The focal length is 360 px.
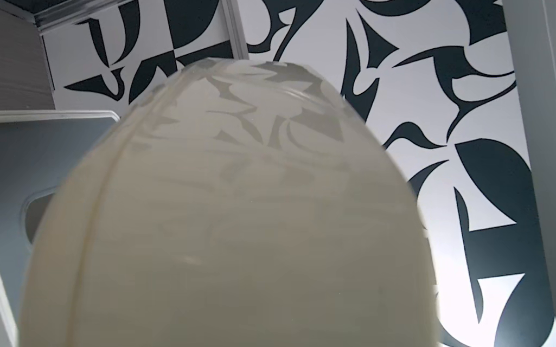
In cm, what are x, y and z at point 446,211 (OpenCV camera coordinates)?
(32.8, 7.4, 83.2)

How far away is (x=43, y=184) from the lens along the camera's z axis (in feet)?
0.62

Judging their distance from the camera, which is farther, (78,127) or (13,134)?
(78,127)

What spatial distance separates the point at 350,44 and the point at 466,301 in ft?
1.80

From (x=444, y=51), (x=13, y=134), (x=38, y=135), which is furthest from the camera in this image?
(x=444, y=51)

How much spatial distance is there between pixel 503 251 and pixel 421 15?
46.7cm

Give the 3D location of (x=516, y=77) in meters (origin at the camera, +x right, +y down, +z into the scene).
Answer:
(0.434, -0.166, 0.809)

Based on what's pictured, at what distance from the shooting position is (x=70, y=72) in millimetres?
838

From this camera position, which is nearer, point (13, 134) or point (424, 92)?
point (13, 134)

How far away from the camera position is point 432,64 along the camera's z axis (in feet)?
2.67

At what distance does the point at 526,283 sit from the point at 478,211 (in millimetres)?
158

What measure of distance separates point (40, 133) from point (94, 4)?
76.5cm

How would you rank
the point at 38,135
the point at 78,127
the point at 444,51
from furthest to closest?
the point at 444,51 > the point at 78,127 > the point at 38,135

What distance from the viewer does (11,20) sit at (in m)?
0.68

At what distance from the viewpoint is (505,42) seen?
2.643 ft

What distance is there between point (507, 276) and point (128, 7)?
978 millimetres

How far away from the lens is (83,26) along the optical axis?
2.718ft

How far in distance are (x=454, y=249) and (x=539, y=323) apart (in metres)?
0.20

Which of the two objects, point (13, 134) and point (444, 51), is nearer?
point (13, 134)

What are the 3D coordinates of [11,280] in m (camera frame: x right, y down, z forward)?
(-0.128, 0.048, 0.151)

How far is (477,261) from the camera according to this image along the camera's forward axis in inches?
32.92

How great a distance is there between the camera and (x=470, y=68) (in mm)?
811

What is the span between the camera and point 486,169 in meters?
0.82
